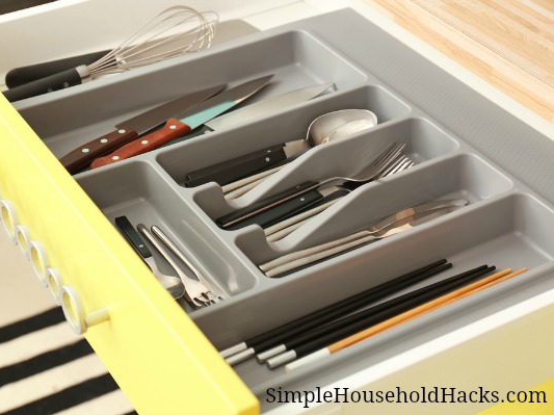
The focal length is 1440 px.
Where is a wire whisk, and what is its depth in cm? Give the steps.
Position in the image: (122, 57)
Edge pixels: (3, 93), (217, 20)
Apparent size = √((217 − 3)² + (93 − 20)²) = 226 px
Physical size ≈ 23.3 cm
Distance from the camera = focal length × physical size / apparent size = 1440 × 23.3 / 226 = 148.5 cm
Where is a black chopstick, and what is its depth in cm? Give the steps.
Position in the image: (331, 311)
Edge pixels: (222, 355), (451, 263)
Apparent size = √((451 − 222)² + (355 − 263)²) = 247 px
Physical size ≈ 19.4 cm
Distance from the camera = focal length × physical size / apparent size = 1440 × 19.4 / 247 = 113.1 cm
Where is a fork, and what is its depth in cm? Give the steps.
Position in the image: (304, 195)
Edge pixels: (220, 226), (403, 147)
Apparent size = √((403 − 220)² + (226 − 147)²) = 199 px
Physical size ≈ 17.4 cm
Distance from the camera = focal length × physical size / apparent size = 1440 × 17.4 / 199 = 125.9 cm
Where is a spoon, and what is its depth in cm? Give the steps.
Position in the image: (283, 151)
Edge pixels: (185, 184), (372, 113)
Apparent size = √((372 − 185)² + (184 − 113)²) = 200 px
Physical size ≈ 18.3 cm
Distance from the camera = focal length × physical size / apparent size = 1440 × 18.3 / 200 = 131.8 cm
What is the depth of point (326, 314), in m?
1.131
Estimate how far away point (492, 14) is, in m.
1.400
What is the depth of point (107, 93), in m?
1.380
